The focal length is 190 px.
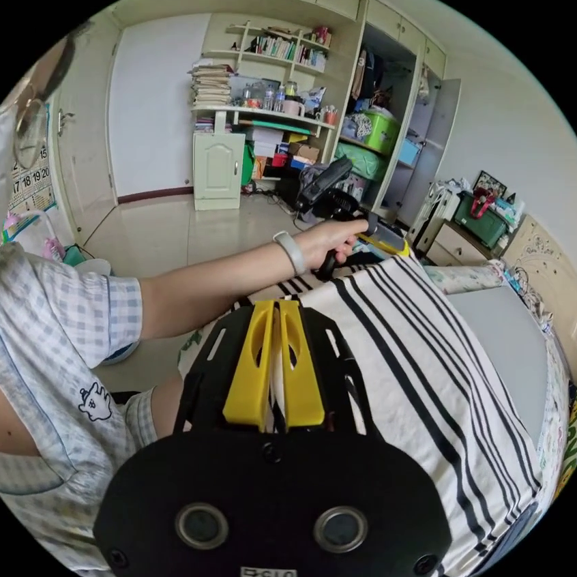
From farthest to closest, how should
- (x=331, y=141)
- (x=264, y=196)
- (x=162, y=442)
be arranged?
(x=264, y=196) > (x=331, y=141) > (x=162, y=442)

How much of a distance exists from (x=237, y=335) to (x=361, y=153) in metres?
2.169

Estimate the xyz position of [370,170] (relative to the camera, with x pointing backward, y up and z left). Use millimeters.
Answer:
(-1681, 1217, -844)

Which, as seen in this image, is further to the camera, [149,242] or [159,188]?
[159,188]

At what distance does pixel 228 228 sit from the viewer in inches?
51.73

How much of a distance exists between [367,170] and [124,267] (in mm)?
2214

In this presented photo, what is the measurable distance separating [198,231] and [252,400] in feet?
4.540

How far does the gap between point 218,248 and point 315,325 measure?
1.142 m

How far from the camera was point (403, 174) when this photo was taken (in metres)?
1.940

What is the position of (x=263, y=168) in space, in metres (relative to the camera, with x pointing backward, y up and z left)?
(-1.636, 1.155, 0.221)

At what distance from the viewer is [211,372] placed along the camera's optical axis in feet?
0.224

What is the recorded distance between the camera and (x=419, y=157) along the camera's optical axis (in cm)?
169.3

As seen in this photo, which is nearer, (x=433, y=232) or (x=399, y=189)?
(x=433, y=232)

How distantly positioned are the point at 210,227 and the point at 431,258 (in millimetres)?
1859

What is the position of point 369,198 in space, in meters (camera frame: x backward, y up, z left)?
(-1.982, 1.032, -0.931)

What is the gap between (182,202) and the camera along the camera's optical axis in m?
1.556

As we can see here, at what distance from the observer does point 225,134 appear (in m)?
1.125

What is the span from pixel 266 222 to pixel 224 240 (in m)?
0.444

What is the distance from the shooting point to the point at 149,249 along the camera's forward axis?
1.000 m

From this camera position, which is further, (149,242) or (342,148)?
(342,148)

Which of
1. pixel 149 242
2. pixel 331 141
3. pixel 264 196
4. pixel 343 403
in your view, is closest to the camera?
pixel 343 403

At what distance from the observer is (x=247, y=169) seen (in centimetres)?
150.5

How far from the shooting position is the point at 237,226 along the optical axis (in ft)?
4.478
